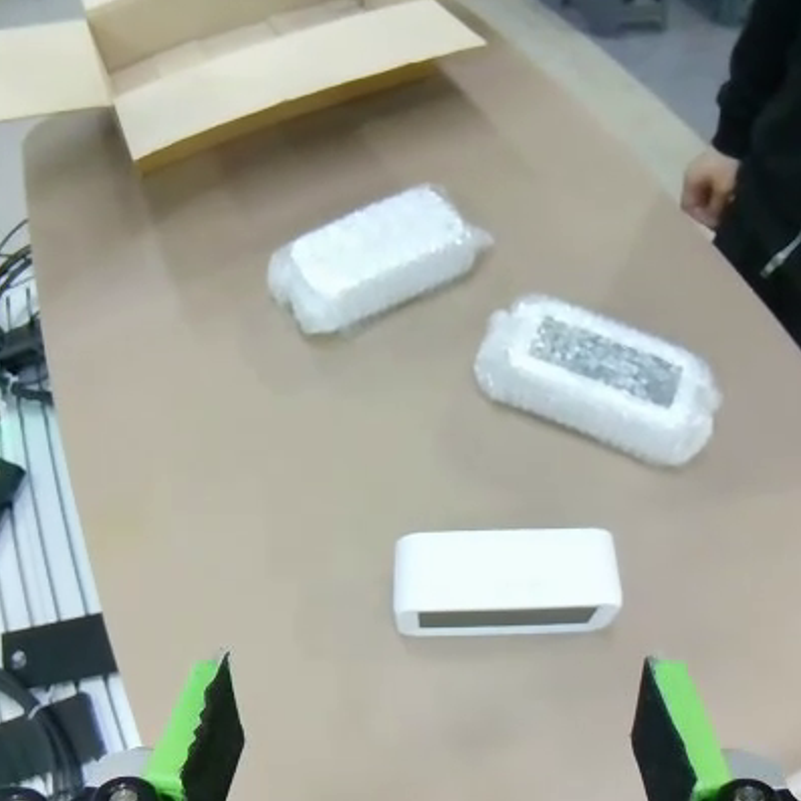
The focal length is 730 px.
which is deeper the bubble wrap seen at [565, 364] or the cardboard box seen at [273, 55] The cardboard box
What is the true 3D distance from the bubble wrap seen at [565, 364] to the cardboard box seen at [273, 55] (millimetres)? 414 mm
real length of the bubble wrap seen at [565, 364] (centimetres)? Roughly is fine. 17 cm
